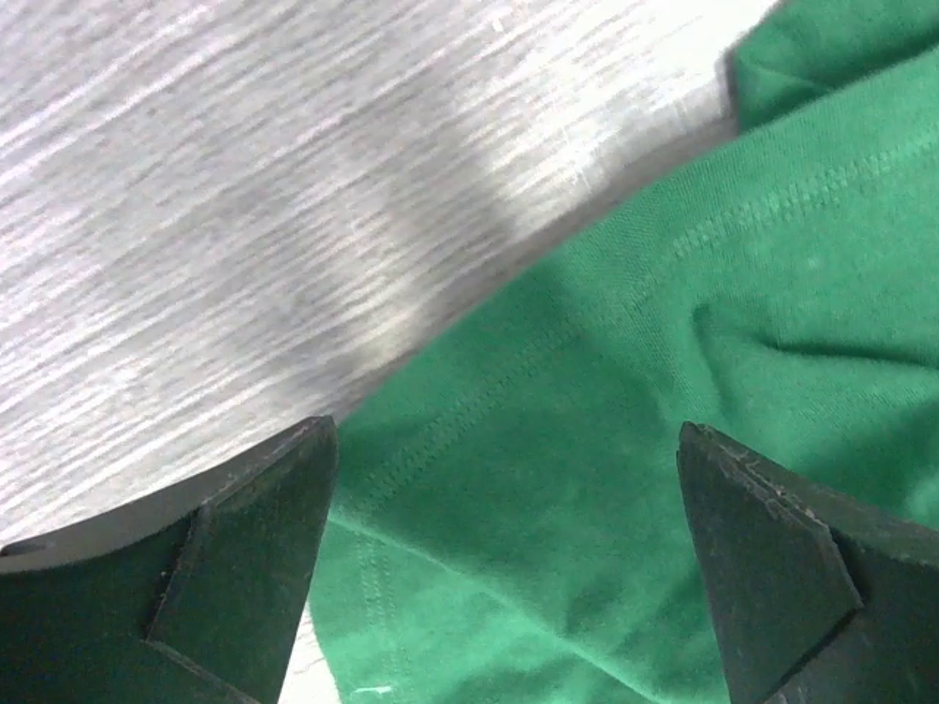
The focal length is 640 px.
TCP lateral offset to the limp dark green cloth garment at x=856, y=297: right by 84 mm
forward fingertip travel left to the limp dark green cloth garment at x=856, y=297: 25 mm
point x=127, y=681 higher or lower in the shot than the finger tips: lower
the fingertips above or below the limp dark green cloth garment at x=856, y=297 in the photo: below
